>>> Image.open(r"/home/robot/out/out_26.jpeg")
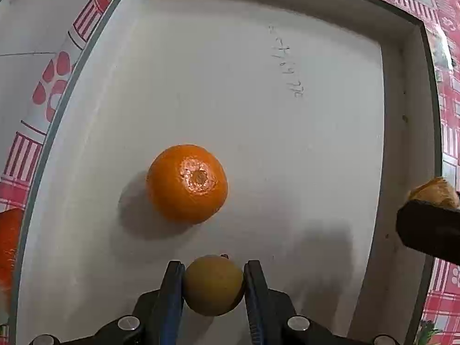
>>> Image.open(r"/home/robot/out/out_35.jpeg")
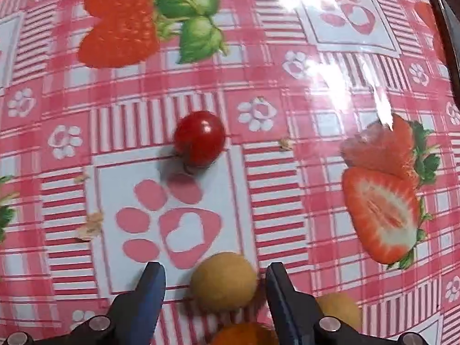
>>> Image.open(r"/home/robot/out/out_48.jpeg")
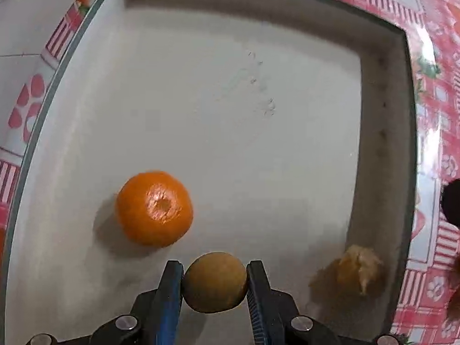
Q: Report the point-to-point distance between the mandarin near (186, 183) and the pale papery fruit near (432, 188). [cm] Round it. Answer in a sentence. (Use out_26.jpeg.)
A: The actual distance between the mandarin near (186, 183) and the pale papery fruit near (432, 188) is close to 11 centimetres.
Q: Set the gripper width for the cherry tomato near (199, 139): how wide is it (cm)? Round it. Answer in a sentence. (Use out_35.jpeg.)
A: The estimated width of the cherry tomato near (199, 139) is 2 centimetres.
